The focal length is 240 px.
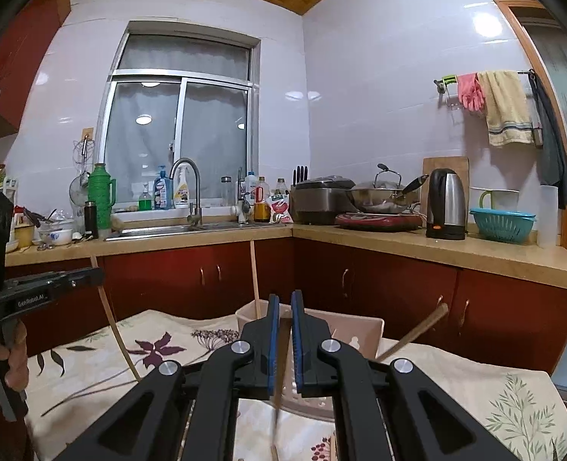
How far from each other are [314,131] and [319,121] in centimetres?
9.0

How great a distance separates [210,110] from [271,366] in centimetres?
180.2

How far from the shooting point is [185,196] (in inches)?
52.98

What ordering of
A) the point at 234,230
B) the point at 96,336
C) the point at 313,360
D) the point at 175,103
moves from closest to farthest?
the point at 313,360 < the point at 96,336 < the point at 234,230 < the point at 175,103

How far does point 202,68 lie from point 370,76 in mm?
1246

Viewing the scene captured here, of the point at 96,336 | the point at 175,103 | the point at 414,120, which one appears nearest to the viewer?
the point at 96,336

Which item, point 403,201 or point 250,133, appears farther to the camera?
point 250,133

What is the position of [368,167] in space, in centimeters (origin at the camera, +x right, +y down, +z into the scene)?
(51.5, -38.4, 132.1)

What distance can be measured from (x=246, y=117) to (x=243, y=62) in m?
0.575

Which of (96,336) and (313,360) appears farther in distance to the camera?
(96,336)

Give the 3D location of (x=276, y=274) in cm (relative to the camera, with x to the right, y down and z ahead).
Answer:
(-3.0, 19.4, 102.2)

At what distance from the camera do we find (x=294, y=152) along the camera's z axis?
1.709m

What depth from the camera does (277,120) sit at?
5.295 ft

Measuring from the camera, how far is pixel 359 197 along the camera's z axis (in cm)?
94.7

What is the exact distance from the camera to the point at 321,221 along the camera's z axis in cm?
110.5

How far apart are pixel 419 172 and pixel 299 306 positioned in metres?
1.209

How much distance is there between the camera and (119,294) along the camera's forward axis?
0.659 m

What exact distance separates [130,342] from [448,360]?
689 millimetres

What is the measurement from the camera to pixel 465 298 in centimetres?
42.8

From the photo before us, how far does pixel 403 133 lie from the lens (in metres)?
1.089

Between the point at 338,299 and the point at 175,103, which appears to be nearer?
the point at 338,299

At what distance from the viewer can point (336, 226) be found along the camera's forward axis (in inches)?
41.08

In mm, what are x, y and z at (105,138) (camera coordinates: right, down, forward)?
(-1129, -604, 1081)
